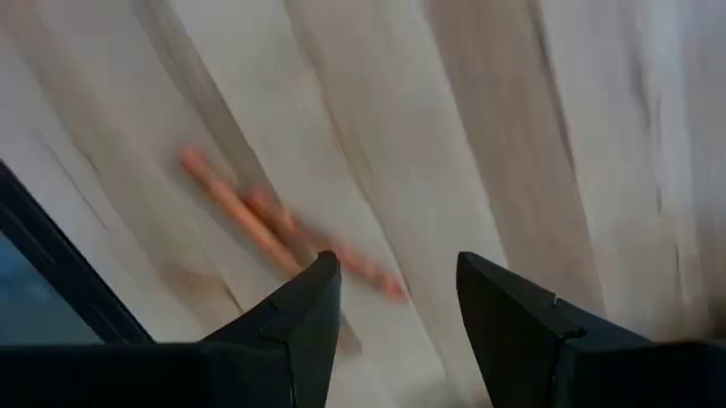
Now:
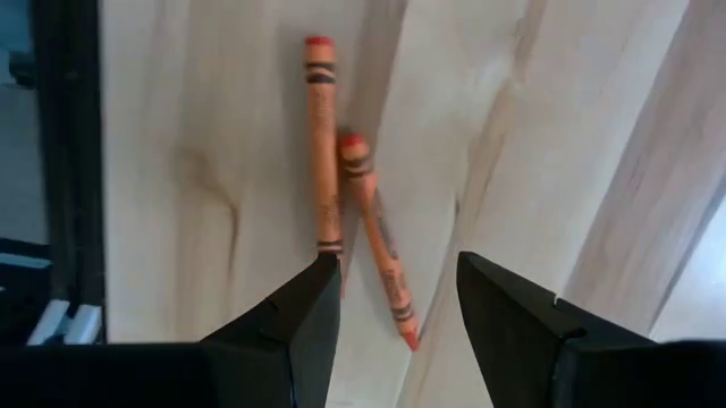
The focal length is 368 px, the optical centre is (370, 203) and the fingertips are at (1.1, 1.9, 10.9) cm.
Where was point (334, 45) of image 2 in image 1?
[202, 152]
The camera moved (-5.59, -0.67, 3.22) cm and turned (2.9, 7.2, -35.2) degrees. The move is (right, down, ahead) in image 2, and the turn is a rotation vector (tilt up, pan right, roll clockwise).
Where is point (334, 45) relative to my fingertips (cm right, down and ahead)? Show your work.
In image 1: (202, 152)
Lens distortion: small
With the camera's turn undone = (202, 152) rotated by (-2.9, -7.2, 35.2) degrees = (207, 62)
Parallax in x = 207 − 334 = -127 px
Pixels from centre = 207 − 370 = -163 px
Depth = (focal length × move right − pixels from centre × move ahead) / parallax = (368 × (-5.59) − (-163) × 3.22) / (-127) = (-2057.12 − (-524.86)) / (-127) = -1532.26 / (-127) = 12.1 cm
Right of the camera = (x − centre x) × depth / focal length = (334 − 370) × 12.1 / 368 = -1.2 cm
Down from the camera = (y − centre y) × depth / focal length = (45 − 203) × 12.1 / 368 = -5.2 cm
From the fingertips = (right, down, depth) − fingertips = (-1.2, -5.2, 12.1) − (1.1, 1.9, 10.9) = (-2.3, -7.1, 1.2) cm
Between the fingers? no
